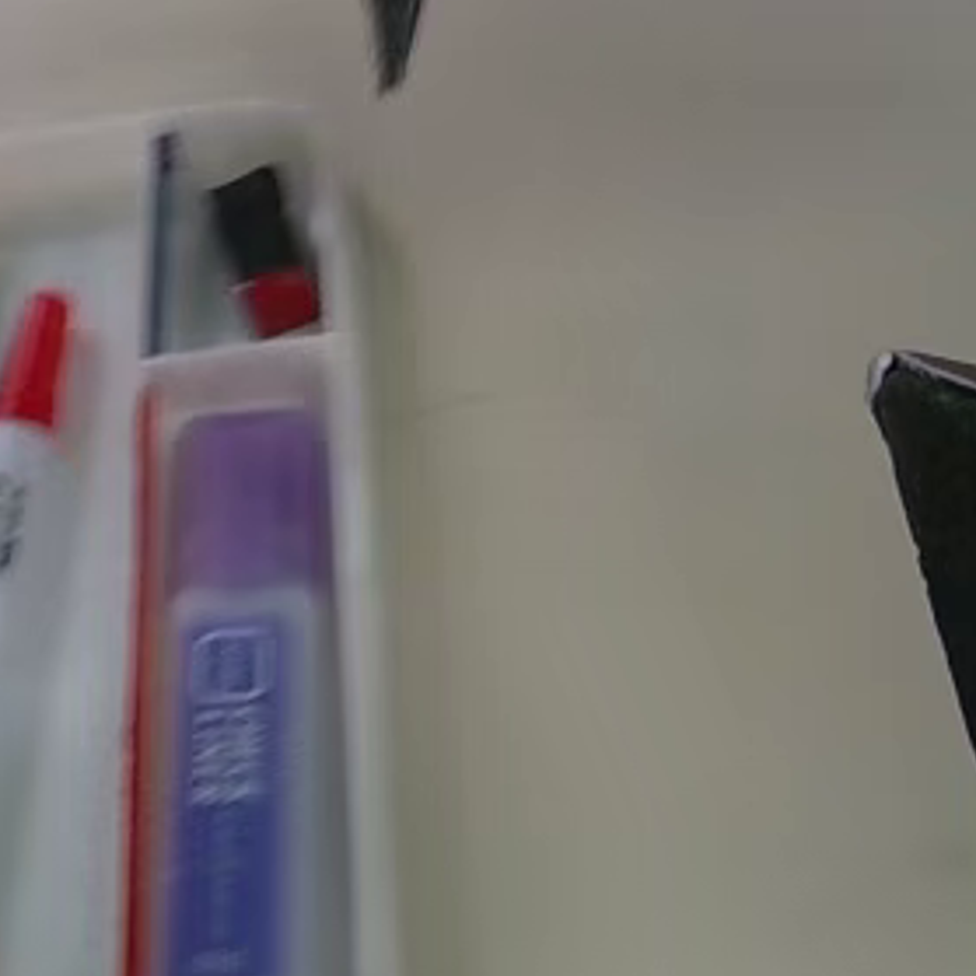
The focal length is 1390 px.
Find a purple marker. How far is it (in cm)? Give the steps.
Position in the image: (246, 837)
Opposite edges: (164, 758), (339, 765)
Apparent span = sqrt((339 - 164)**2 + (765 - 758)**2) = 175 px
Physical span ~ 2.8 cm
Distance from the camera = focal length * physical span / apparent span = 1390 * 2.8 / 175 = 22.2 cm
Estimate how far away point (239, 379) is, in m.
0.262
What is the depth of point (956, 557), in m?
0.093
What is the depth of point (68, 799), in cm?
22.6
